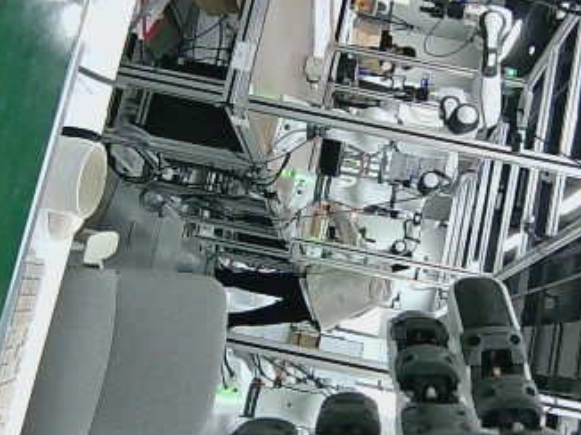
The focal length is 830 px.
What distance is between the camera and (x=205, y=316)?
6.177 feet

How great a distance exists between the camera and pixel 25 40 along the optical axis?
26.9 centimetres

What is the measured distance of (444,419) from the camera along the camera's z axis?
21.5 centimetres

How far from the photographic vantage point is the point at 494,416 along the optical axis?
0.219 metres

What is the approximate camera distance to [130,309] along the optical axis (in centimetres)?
184.8

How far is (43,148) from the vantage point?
0.305 m

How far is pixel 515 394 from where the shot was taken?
0.716 ft

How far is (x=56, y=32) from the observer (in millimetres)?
293

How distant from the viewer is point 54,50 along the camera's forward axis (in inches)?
11.60

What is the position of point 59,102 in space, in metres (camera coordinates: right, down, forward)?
(-0.084, -0.042, 0.311)
